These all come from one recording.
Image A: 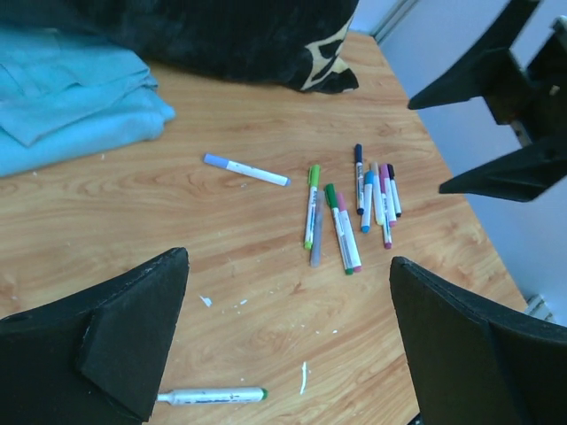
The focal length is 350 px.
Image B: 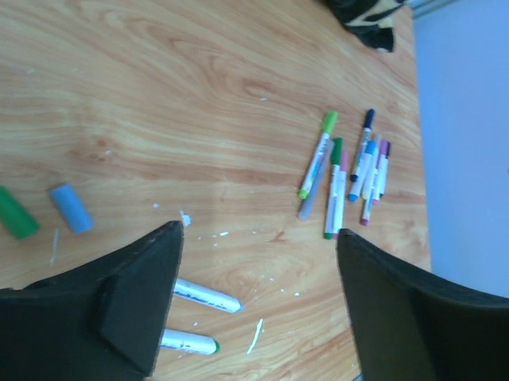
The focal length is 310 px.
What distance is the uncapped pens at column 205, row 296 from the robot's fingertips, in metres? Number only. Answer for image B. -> 0.130
